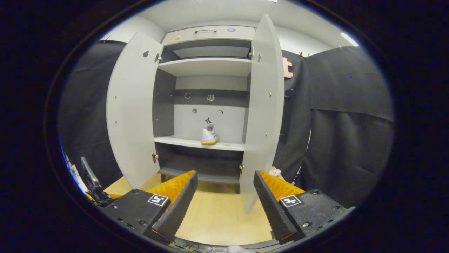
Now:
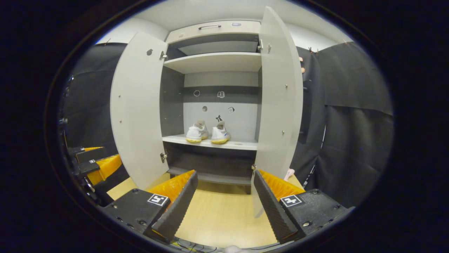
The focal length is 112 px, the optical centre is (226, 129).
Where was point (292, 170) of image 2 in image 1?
[279, 171]
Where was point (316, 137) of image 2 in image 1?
[303, 139]
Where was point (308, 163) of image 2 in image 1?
[295, 164]
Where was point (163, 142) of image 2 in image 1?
[155, 143]
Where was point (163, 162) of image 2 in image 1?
[155, 163]
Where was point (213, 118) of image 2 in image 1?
[203, 121]
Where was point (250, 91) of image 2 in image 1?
[239, 95]
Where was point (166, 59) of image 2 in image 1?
[160, 62]
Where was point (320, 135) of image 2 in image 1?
[306, 137]
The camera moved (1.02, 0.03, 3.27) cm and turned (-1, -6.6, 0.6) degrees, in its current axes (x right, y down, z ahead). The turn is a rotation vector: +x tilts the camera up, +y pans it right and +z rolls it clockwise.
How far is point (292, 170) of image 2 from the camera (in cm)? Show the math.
Same point in image 1: (279, 171)
Lens distortion: too large to triangulate
Estimated depth ≈ 69.4 cm
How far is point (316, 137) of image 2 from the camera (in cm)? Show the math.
Same point in image 1: (303, 139)
Lens distortion: too large to triangulate
Estimated depth ≈ 85.0 cm
